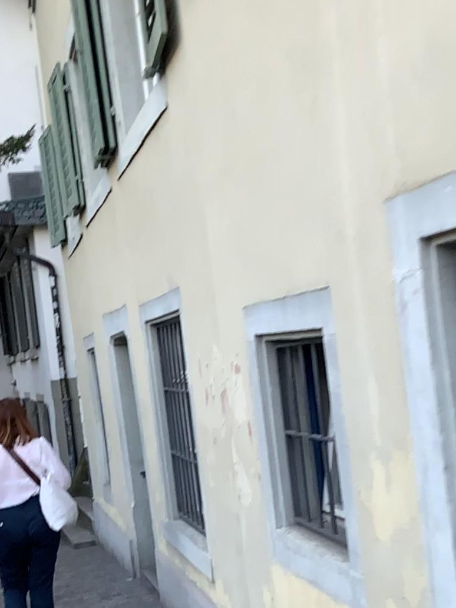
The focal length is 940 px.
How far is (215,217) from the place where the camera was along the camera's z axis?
162 inches

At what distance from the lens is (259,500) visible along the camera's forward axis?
3.97 meters

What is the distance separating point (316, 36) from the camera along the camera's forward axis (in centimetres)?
276

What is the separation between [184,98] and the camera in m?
4.51

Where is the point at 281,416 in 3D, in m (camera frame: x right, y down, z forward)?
(0.21, 0.45, 3.72)

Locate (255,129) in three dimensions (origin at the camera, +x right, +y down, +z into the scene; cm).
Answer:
(10, -63, 344)

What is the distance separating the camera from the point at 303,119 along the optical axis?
294 centimetres

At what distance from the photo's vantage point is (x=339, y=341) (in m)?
2.80

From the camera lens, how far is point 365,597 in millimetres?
2814

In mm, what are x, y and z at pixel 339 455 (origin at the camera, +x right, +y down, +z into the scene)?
(351, 481, 2938)

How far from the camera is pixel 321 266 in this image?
2.90m

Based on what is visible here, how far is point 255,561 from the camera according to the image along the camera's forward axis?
13.5 feet
